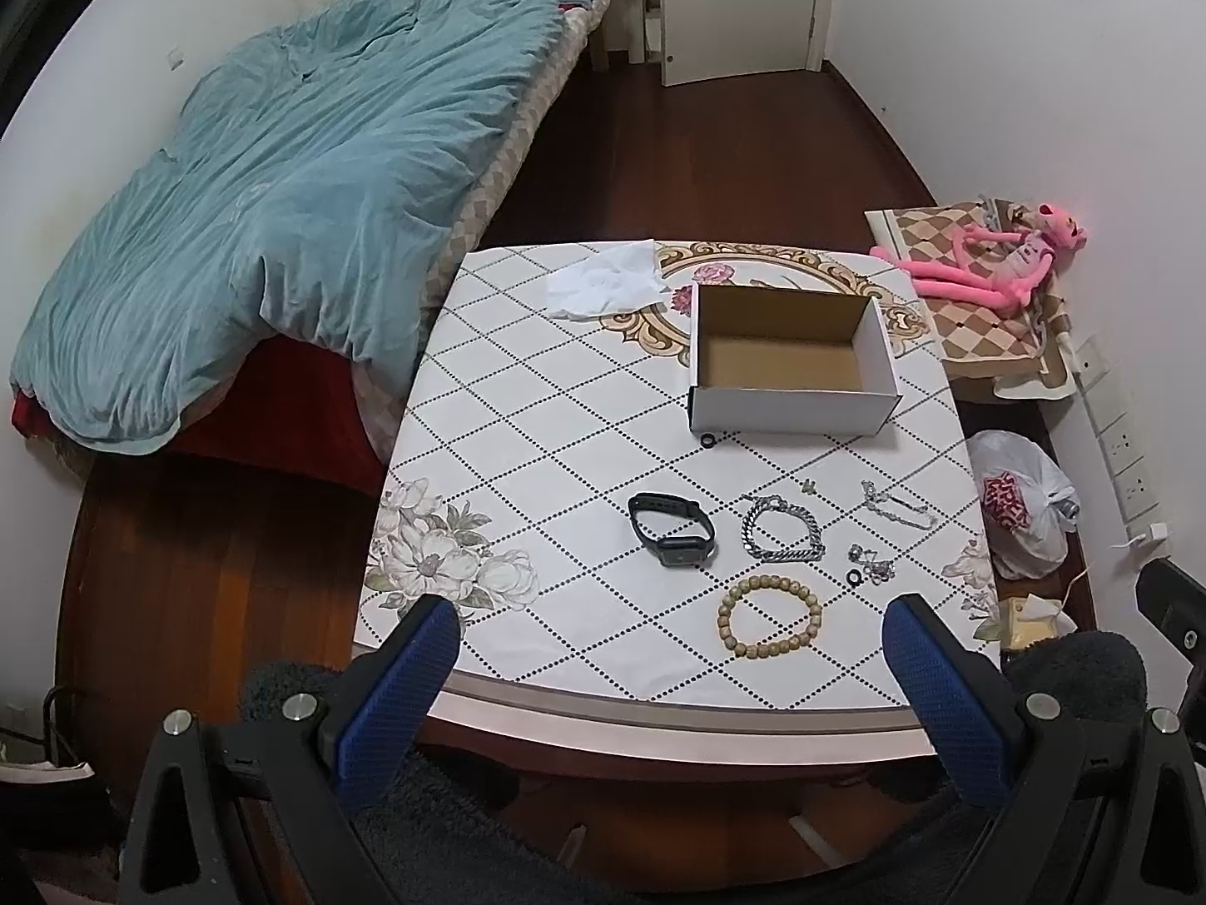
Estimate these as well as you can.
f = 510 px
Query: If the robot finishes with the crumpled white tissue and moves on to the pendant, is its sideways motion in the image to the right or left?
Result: right
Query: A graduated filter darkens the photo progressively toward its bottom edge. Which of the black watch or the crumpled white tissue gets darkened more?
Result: the black watch
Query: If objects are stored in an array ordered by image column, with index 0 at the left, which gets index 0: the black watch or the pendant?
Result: the black watch
